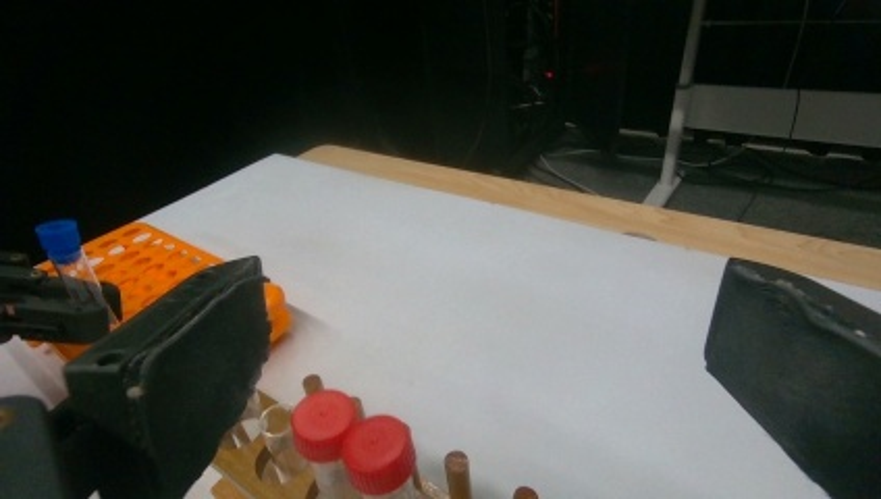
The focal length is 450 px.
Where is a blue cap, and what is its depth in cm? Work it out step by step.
Location: (57, 233)
Edges: (54, 220), (65, 262)
Size in pixels = √((65 − 54)² + (262 − 220)²) = 43 px
Real size ≈ 2.2 cm
Distance = focal length × real size ÷ size in pixels = 450 × 2.2 ÷ 43 = 23.0 cm
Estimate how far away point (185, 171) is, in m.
1.094
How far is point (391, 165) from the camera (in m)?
0.669
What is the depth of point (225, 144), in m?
1.182
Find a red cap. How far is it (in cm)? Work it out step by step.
Location: (377, 445)
Edges: (343, 455), (414, 455)
Size in pixels = 414 − 343 = 71 px
Real size ≈ 2.0 cm
Distance = focal length × real size ÷ size in pixels = 450 × 2.0 ÷ 71 = 12.7 cm
